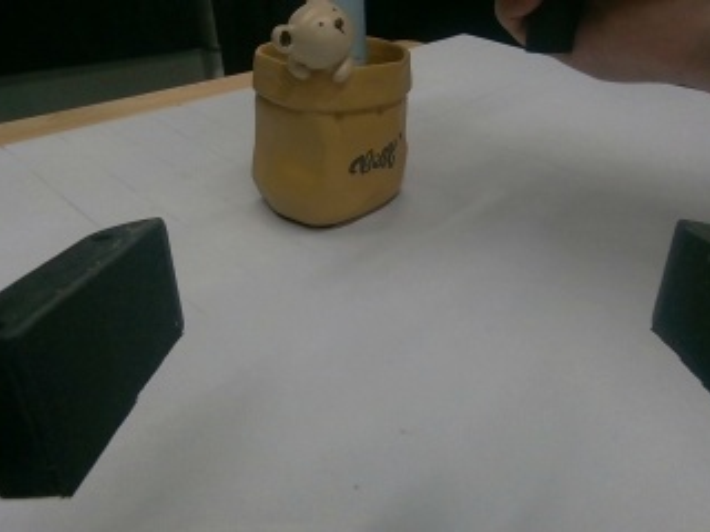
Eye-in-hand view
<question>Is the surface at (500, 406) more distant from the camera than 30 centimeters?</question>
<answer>No.</answer>
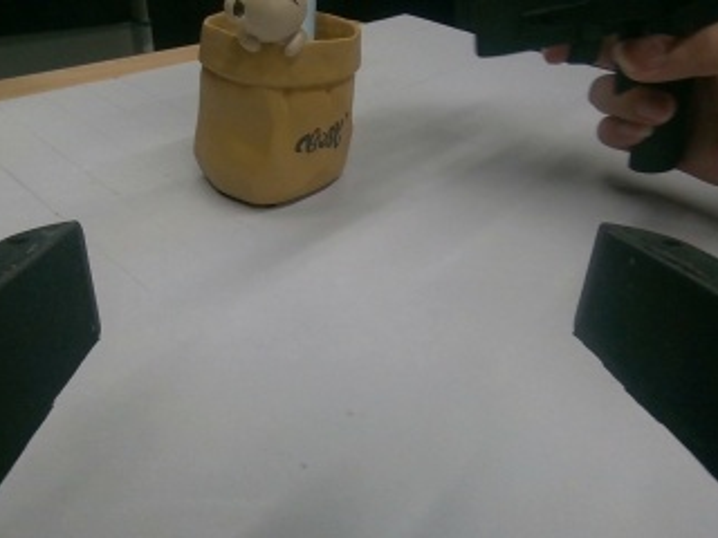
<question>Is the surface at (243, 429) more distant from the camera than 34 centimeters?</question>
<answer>No.</answer>
